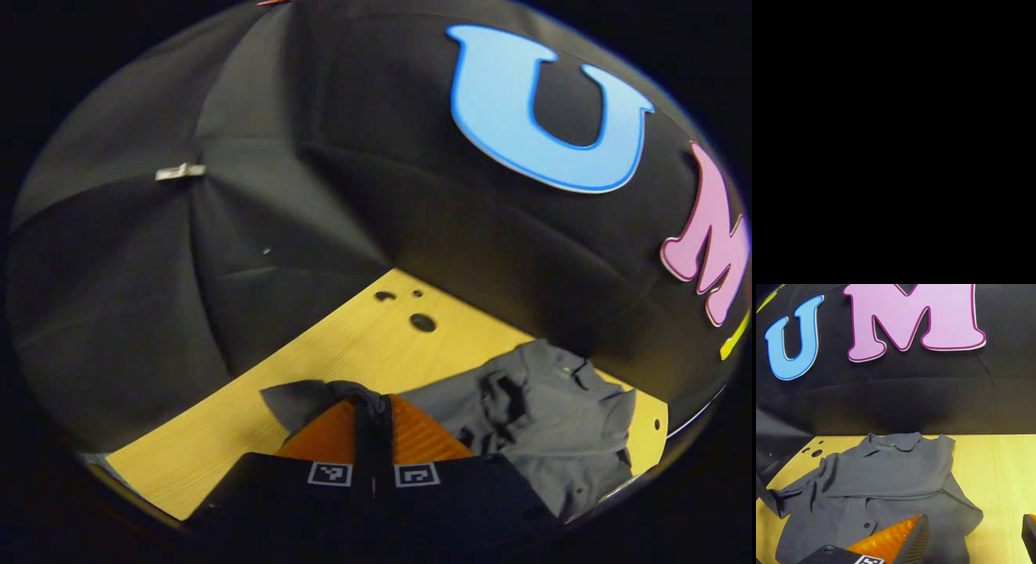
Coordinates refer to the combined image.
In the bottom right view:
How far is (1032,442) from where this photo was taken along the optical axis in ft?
1.544

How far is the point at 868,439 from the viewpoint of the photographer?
2.241ft

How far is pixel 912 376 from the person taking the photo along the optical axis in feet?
1.642

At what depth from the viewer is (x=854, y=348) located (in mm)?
475

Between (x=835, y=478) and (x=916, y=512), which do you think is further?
(x=835, y=478)

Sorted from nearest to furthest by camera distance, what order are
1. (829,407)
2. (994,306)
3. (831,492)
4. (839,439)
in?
(994,306)
(831,492)
(829,407)
(839,439)

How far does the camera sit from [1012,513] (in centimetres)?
28.2

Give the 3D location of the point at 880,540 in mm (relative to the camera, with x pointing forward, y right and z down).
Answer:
(103, -20, 85)

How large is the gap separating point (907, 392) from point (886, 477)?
0.277 m

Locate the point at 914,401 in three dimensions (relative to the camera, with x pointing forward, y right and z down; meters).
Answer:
(0.561, 0.053, -0.078)

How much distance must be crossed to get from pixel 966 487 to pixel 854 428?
0.510m

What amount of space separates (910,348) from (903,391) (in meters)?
0.151

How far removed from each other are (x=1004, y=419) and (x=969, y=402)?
0.133m

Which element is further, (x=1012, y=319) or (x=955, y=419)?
(x=955, y=419)

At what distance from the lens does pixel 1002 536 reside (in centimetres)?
24.5

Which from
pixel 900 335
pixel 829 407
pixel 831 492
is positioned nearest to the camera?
pixel 900 335

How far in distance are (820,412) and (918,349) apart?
1.641 ft

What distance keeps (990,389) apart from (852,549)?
50.1cm

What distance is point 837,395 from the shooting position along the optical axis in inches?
24.89

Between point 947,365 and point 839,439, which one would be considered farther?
point 839,439

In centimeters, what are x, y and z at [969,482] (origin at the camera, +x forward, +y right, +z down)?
(41.0, 17.4, 16.4)

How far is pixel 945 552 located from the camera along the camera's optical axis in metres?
0.247

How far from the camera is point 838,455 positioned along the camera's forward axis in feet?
2.062
